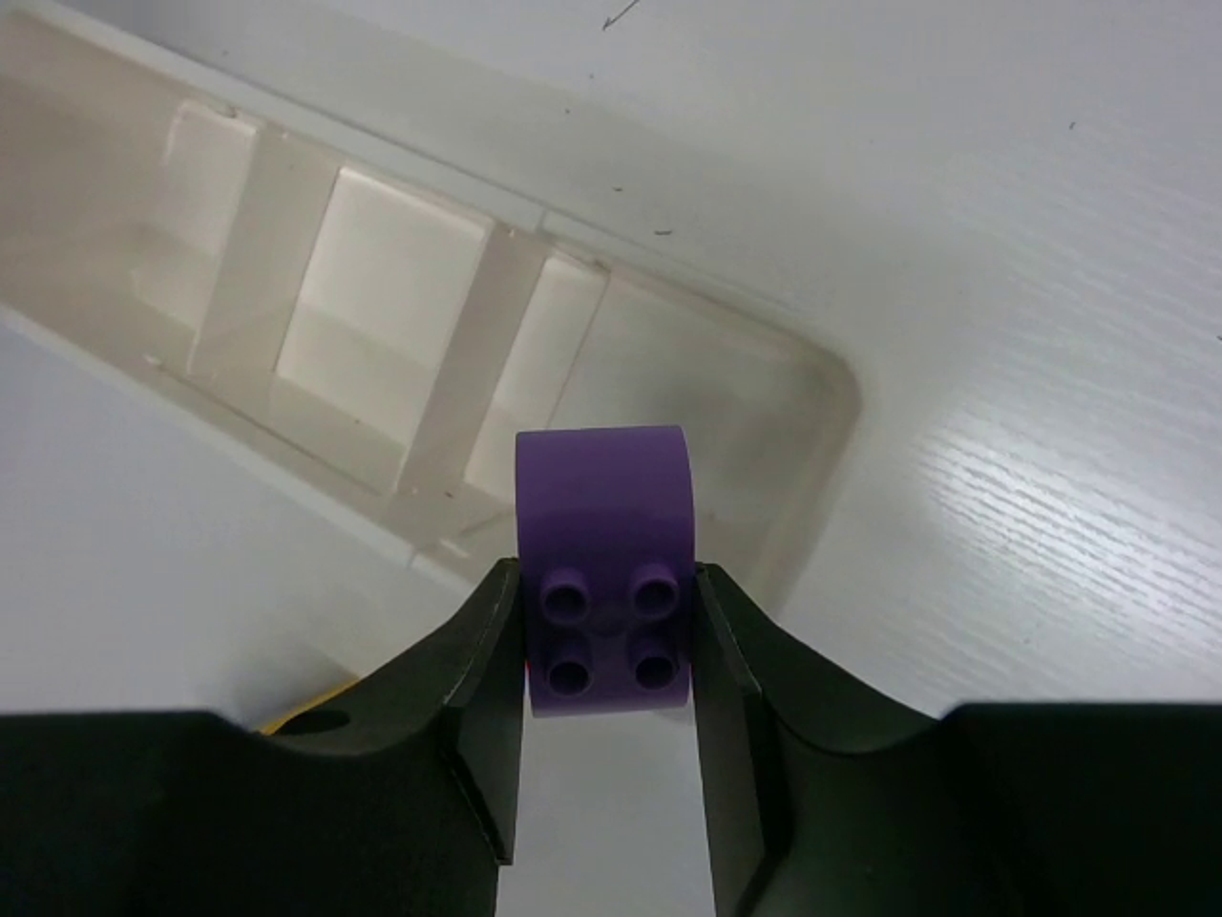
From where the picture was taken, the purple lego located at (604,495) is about 5.2 inches away.
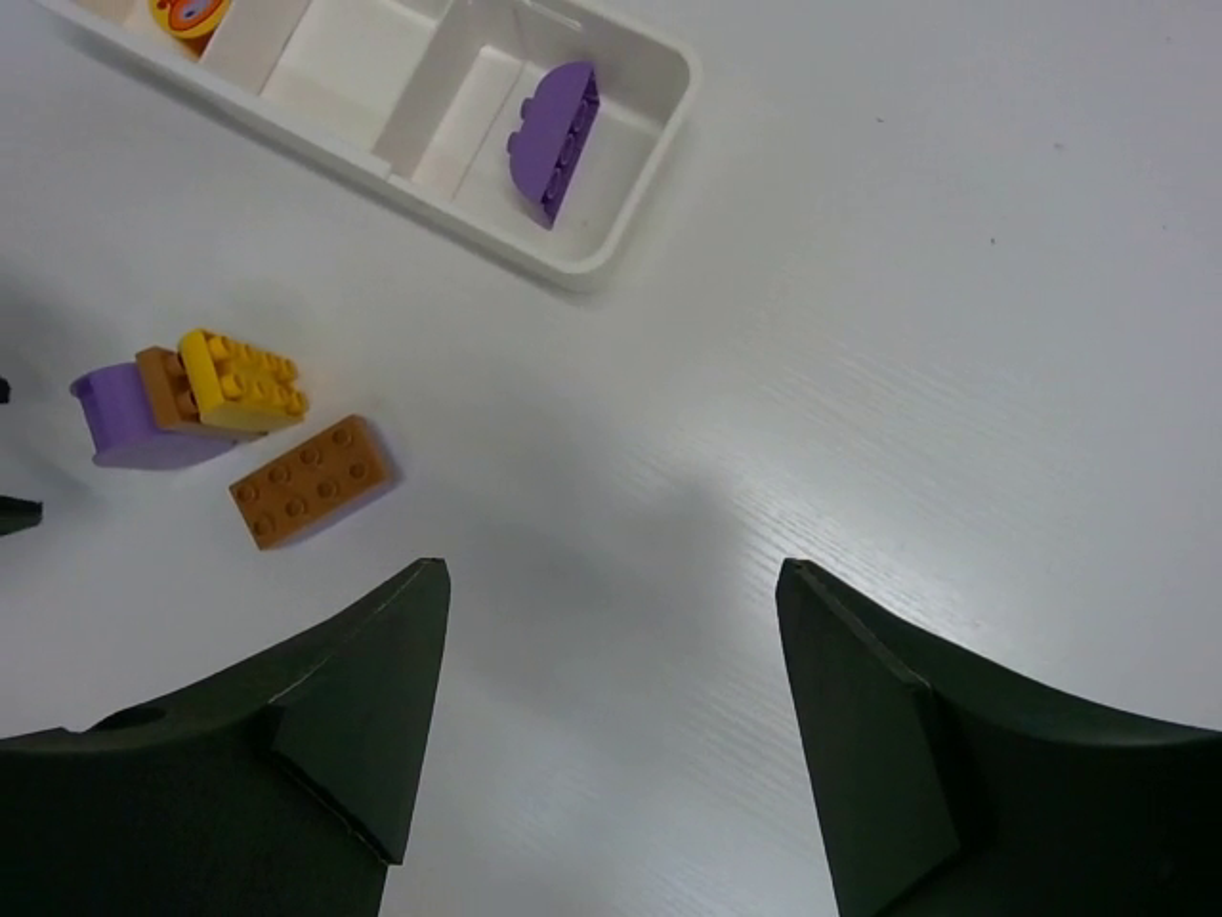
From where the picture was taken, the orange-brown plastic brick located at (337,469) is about 12.2 inches away.
